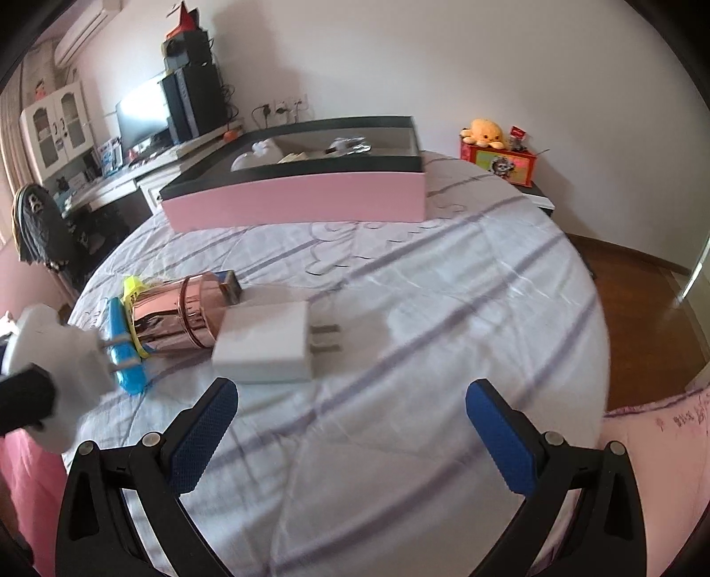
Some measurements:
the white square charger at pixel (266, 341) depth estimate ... 5.0 inches
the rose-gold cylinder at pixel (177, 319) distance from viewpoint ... 4.9 inches
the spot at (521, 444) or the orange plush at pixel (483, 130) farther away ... the orange plush at pixel (483, 130)
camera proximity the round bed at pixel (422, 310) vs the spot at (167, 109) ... the round bed at pixel (422, 310)
